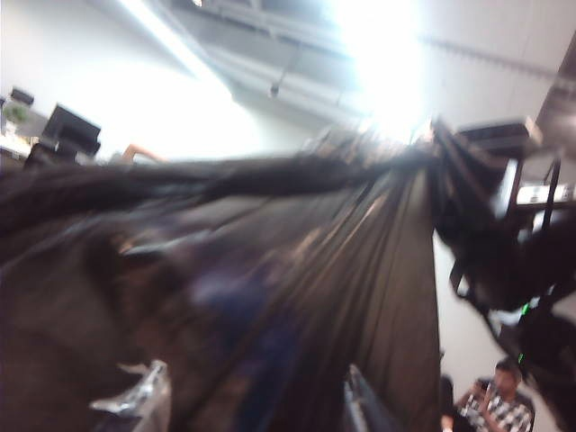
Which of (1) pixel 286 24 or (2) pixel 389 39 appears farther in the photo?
(1) pixel 286 24

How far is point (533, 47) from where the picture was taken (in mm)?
2309

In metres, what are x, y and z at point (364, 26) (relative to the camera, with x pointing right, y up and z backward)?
(0.482, 1.327, -2.854)

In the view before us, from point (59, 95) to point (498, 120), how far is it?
4.647 metres

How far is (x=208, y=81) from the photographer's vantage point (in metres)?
6.050

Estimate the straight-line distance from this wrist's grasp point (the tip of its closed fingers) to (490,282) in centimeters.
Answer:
30.5

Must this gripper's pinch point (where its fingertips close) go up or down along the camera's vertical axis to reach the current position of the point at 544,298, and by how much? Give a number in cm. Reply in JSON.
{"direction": "down", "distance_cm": 3.1}

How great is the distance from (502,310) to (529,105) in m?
3.018

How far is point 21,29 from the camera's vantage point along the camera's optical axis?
4601 millimetres

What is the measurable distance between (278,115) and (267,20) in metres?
1.507

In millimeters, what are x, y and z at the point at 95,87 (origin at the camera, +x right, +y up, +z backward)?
(-2460, 1597, -5057)

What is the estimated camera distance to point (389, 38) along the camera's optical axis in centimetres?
286.5

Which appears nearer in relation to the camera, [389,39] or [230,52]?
[389,39]

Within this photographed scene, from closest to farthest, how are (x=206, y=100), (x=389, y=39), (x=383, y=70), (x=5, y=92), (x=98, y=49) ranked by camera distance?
(x=389, y=39), (x=383, y=70), (x=5, y=92), (x=98, y=49), (x=206, y=100)

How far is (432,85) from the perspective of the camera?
10.478 ft

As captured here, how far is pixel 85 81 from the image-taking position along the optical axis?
196.73 inches

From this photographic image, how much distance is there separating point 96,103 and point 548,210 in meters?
5.580

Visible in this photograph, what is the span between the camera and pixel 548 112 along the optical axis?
305.3cm

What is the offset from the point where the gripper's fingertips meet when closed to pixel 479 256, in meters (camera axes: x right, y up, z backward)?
(0.157, 0.006, -0.236)

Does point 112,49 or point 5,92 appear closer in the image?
point 5,92

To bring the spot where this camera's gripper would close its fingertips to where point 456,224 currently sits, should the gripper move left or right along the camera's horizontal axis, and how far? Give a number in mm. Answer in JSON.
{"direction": "right", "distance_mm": 134}

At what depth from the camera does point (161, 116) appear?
552.0 cm

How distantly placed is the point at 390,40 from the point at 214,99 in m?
3.753

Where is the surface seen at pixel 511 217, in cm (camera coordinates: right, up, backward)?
(15.3, 0.0, -29.1)

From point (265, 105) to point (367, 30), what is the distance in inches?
125.82

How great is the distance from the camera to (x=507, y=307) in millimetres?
355

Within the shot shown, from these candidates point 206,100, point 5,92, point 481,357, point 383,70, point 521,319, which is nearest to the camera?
point 521,319
